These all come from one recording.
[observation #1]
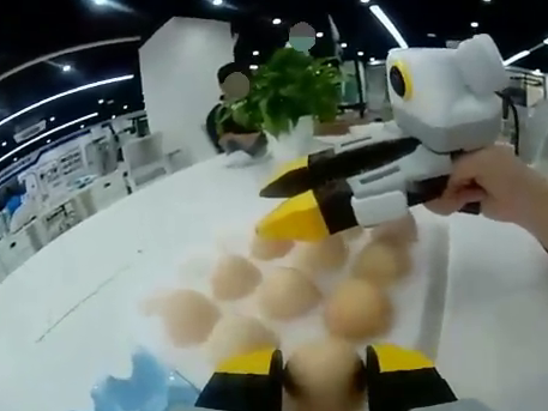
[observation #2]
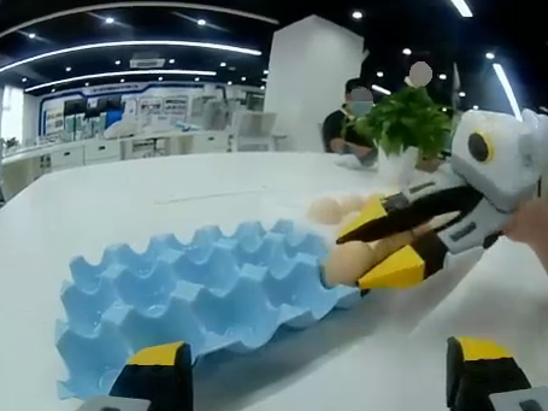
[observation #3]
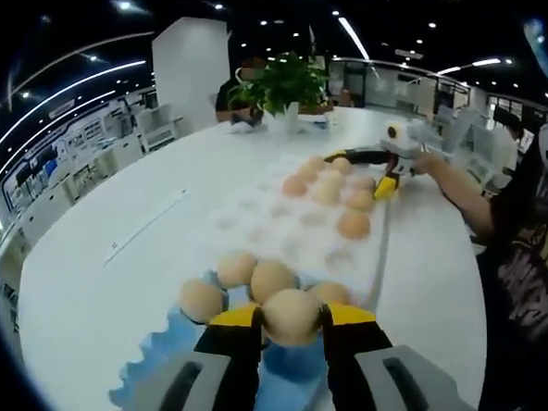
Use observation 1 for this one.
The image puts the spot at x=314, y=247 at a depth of 20 cm.
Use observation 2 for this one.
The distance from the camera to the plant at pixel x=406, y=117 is 69 cm.
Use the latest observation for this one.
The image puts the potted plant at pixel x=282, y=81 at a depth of 60 cm.
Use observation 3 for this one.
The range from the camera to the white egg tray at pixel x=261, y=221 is 26 cm.
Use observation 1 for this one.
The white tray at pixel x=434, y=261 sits 18 cm from the camera.
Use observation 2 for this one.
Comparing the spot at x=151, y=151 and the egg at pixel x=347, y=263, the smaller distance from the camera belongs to the egg at pixel x=347, y=263.
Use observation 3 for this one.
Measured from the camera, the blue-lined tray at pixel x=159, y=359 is 11 cm away.
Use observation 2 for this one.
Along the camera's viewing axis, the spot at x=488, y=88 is 308 cm out.
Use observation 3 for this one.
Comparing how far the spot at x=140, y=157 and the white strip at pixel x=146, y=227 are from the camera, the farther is the spot at x=140, y=157.
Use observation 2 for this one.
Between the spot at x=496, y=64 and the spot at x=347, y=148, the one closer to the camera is the spot at x=347, y=148.
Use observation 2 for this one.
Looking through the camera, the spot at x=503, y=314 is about 16 cm away.
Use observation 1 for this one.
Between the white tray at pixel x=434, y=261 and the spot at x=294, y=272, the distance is 12 cm.
